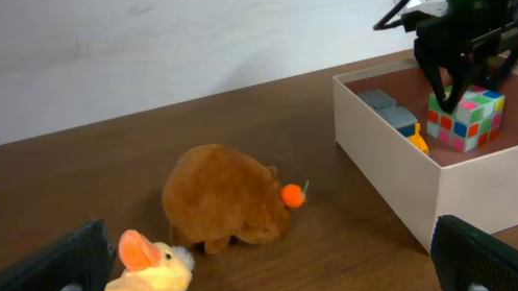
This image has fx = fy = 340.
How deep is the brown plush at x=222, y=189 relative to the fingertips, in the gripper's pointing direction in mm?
157 mm

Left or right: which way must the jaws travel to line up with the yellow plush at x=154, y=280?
left

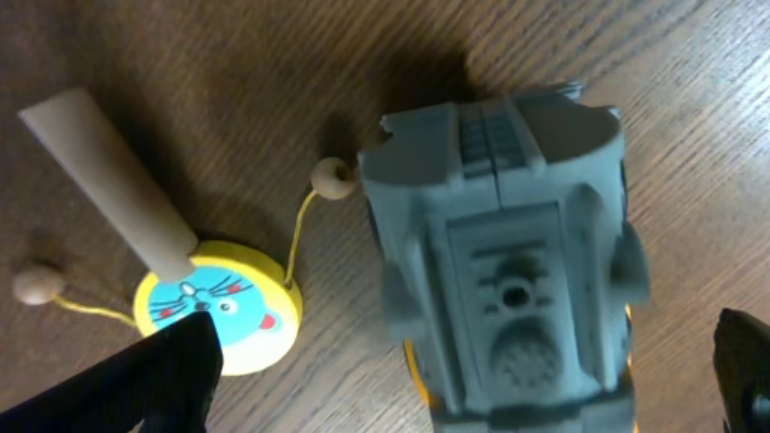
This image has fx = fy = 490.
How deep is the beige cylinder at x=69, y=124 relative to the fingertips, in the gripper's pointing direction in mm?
42 mm

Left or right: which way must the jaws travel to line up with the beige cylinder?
left

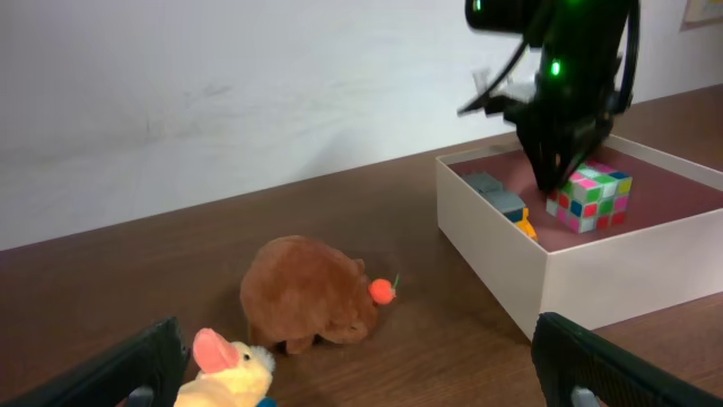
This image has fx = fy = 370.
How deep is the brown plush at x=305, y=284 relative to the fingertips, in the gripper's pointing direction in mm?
157 mm

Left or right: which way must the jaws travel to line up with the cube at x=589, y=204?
right

